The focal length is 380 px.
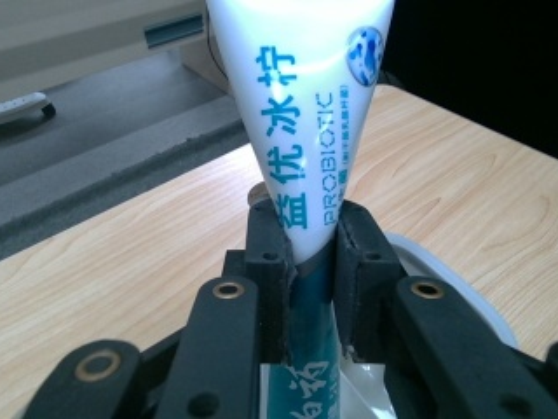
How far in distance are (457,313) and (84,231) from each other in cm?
32.5

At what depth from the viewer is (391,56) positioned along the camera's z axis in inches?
55.41

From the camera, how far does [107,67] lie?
1.201 meters

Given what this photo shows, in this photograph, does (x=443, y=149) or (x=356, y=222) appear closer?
(x=356, y=222)

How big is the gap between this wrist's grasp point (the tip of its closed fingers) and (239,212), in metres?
0.226

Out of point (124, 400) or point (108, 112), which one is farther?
point (108, 112)

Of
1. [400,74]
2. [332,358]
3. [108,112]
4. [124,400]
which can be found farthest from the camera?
[108,112]

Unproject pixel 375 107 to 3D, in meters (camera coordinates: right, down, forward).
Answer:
(0.116, -0.122, 0.457)

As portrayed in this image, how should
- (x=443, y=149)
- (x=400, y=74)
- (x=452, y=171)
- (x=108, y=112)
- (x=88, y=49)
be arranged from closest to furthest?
(x=452, y=171)
(x=443, y=149)
(x=88, y=49)
(x=400, y=74)
(x=108, y=112)

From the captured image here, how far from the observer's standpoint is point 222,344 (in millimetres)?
58

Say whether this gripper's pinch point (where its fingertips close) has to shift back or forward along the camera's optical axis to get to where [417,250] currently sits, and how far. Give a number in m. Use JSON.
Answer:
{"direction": "forward", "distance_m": 0.049}

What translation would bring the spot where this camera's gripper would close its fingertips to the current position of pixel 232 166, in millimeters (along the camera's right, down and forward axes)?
(-53, -51, 268)

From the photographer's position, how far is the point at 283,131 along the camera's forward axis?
79 mm

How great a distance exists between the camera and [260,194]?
0.352 meters

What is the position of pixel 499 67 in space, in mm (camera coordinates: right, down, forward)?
(629, -406, 1093)

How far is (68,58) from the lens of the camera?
111.1 centimetres

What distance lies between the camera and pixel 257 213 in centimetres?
9.6

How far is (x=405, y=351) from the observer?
7.2 centimetres

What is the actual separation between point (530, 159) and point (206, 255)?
1.077ft

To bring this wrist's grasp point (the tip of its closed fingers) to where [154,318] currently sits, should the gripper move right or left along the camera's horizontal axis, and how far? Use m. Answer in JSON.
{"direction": "left", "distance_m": 0.094}

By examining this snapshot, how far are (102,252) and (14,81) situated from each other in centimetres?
104.7

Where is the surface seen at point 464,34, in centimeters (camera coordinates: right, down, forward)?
(54.6, -51.6, 112.4)

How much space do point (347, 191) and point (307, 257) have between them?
10.59 inches

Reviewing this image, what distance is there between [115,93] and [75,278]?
66.26 inches

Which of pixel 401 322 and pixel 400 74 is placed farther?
pixel 400 74

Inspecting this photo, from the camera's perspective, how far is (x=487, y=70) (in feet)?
3.702

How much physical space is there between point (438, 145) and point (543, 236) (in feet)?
0.440
